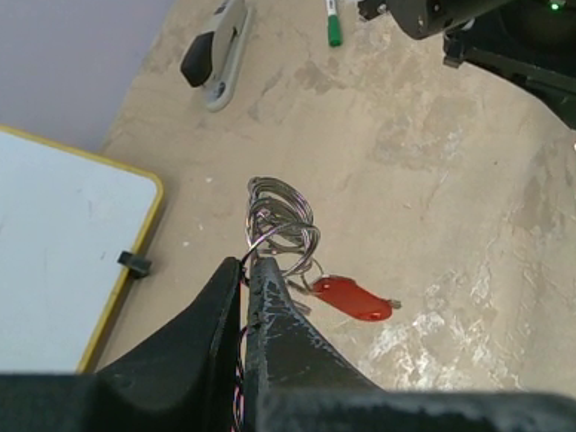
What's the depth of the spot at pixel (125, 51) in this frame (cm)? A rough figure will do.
Approx. 77 cm.
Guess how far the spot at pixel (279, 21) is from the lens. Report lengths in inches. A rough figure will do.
Approx. 26 in.
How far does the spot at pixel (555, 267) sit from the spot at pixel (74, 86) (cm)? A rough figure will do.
Approx. 59 cm.
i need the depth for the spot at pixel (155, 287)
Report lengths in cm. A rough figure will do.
Approx. 56 cm.
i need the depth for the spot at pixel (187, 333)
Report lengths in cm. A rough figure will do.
Approx. 9 cm.
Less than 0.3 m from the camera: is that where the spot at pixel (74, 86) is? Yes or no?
No.
